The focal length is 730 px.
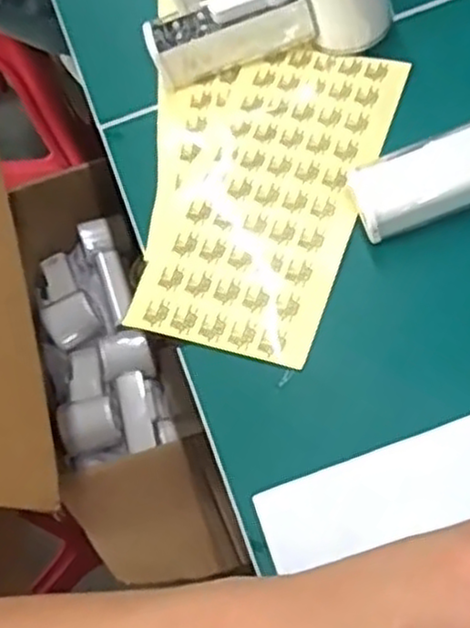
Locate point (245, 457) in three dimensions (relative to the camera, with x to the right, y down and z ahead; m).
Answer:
(0.005, 0.069, 0.351)

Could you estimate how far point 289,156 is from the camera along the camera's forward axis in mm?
435

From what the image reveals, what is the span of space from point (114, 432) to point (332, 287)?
476mm

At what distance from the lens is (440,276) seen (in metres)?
0.385

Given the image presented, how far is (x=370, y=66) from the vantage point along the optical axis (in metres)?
0.465

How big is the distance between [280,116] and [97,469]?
40.2 cm

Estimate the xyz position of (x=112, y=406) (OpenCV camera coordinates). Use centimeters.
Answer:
(-13.6, 10.3, 82.0)

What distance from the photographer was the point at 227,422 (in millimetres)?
360

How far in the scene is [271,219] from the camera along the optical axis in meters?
0.415

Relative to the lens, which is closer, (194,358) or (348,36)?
(194,358)

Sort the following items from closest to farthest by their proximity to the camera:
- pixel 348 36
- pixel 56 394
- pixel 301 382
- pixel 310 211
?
pixel 301 382 → pixel 310 211 → pixel 348 36 → pixel 56 394

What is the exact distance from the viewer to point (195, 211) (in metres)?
0.426

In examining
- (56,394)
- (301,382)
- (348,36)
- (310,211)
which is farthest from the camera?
(56,394)

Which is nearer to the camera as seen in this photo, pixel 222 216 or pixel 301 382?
pixel 301 382

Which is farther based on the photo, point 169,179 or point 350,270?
point 169,179

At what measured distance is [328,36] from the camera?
0.471m

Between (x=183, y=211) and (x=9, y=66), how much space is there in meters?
0.900

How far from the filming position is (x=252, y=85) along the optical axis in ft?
1.556

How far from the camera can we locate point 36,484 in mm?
446

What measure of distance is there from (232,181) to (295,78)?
0.304ft

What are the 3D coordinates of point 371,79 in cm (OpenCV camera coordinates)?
(8.5, -14.6, 45.9)

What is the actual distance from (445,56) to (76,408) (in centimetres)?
52.8

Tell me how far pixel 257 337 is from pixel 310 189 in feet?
0.323
